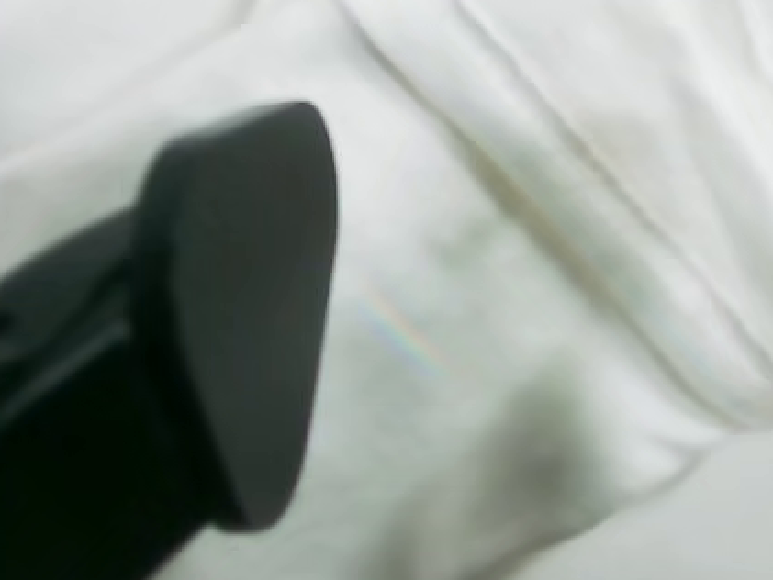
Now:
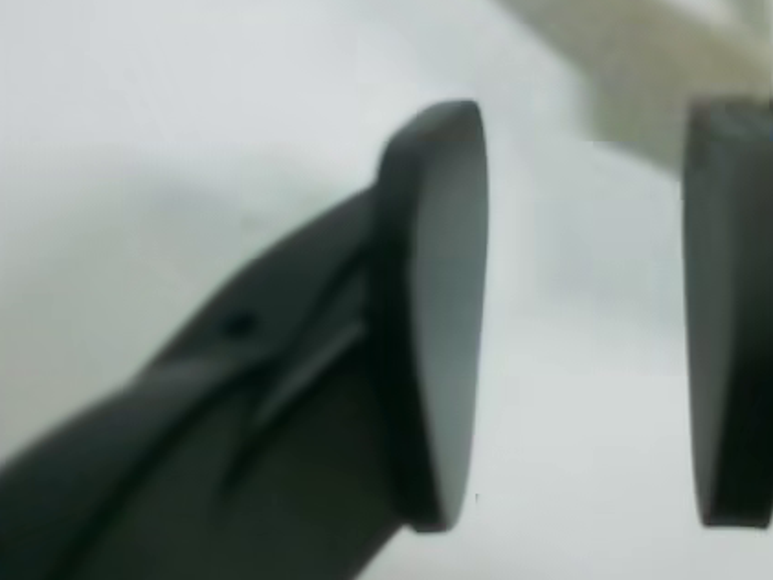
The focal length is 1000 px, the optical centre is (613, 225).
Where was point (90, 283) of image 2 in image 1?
out of view
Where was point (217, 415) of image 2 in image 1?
on the gripper
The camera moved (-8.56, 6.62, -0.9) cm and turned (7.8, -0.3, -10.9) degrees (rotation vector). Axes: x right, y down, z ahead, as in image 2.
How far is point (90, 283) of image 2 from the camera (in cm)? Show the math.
Same point in image 1: out of view, so can't triangulate
Depth by eye ~ 20.3 cm
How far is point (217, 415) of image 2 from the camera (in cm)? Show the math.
Same point in image 1: it moves with the camera, so can't triangulate
Depth by eye ~ 7.3 cm
